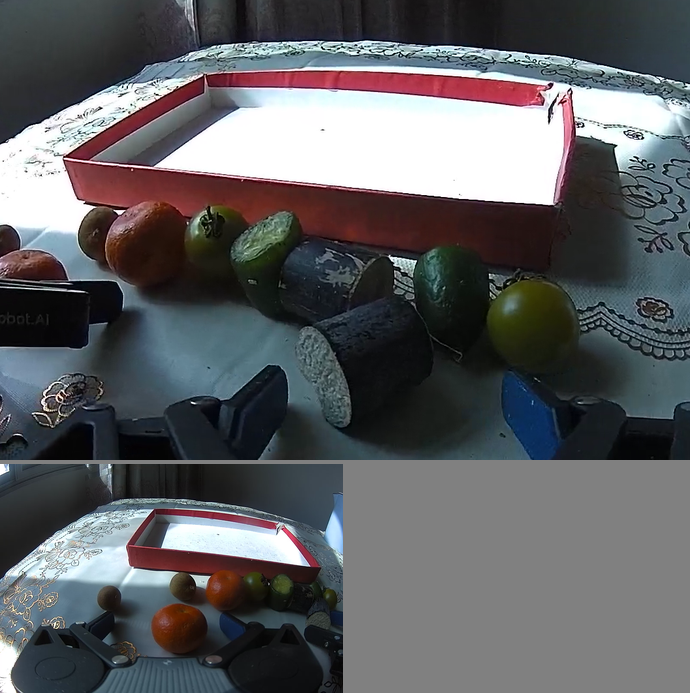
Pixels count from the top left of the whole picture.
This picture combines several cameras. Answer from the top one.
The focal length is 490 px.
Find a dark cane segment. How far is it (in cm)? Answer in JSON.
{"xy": [374, 353], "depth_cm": 14.9}
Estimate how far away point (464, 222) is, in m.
0.221
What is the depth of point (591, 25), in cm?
111.4
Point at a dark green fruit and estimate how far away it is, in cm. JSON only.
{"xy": [452, 297], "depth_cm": 18.2}
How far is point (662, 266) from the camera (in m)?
0.230
